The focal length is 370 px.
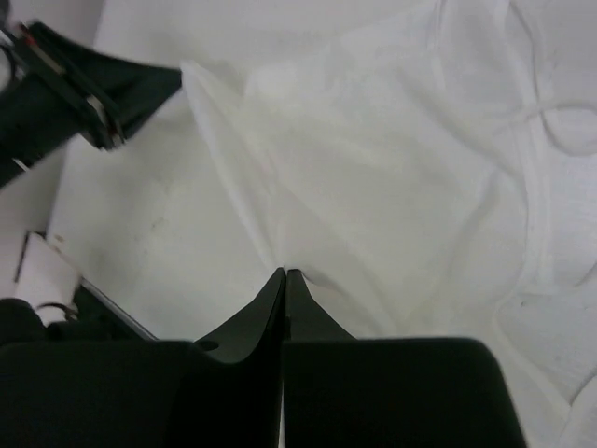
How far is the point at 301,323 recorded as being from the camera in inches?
3.48

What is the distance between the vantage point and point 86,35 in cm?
56.1

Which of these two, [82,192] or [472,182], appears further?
[82,192]

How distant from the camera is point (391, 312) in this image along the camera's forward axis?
0.851 ft

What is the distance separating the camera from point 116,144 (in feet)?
1.103

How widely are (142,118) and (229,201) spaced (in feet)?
0.355

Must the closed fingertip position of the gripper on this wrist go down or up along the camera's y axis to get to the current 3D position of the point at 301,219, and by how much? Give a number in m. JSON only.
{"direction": "up", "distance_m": 0.026}

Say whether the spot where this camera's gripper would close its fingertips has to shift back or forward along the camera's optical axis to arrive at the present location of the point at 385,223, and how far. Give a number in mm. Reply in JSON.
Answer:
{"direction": "forward", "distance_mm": 118}

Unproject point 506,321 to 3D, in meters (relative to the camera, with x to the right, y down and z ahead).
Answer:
(0.125, 0.057, 0.220)

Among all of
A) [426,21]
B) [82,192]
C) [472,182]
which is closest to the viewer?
[472,182]

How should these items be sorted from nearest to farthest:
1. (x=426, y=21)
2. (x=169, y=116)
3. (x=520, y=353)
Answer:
(x=520, y=353) < (x=426, y=21) < (x=169, y=116)

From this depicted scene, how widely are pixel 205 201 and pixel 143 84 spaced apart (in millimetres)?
121

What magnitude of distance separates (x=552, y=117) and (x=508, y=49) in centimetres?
5.3

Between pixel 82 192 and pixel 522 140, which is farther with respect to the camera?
pixel 82 192

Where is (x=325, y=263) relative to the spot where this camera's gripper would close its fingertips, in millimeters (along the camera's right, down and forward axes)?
(25, 10, 143)

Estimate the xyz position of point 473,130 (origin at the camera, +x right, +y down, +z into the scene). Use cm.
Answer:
(11.3, -6.3, 23.8)

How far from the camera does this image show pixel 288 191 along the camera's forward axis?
1.042ft

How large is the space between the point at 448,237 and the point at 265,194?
0.531 feet

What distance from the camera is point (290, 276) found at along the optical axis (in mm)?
133

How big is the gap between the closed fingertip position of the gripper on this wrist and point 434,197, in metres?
0.144

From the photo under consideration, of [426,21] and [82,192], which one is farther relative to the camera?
[82,192]

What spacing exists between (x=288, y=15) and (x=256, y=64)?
0.173 ft

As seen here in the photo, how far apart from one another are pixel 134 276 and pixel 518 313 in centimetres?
39.6

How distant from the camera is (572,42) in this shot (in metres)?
0.211

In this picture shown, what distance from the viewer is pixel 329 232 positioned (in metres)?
0.292

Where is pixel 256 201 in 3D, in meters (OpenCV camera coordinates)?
(-0.039, -0.024, 0.336)

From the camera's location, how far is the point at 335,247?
0.288 meters
